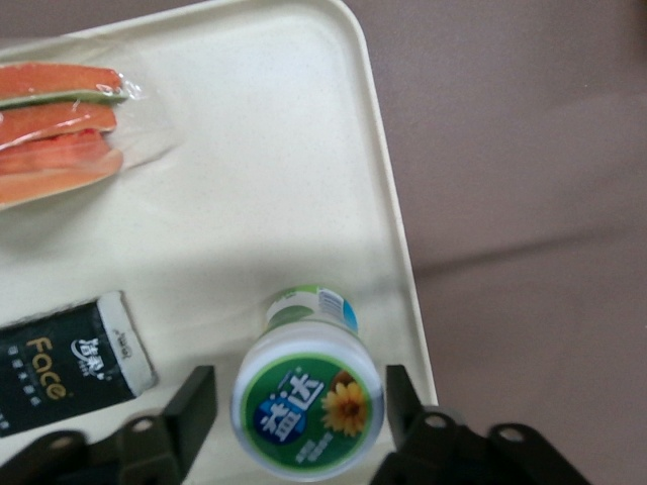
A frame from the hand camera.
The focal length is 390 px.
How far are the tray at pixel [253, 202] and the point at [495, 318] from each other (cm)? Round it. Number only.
15
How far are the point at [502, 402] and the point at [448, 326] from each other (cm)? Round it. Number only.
6
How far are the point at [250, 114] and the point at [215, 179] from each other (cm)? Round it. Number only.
4
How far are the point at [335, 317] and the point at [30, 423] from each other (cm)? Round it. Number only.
16
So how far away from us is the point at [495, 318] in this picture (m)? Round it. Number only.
0.22
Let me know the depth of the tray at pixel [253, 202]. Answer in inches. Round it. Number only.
8
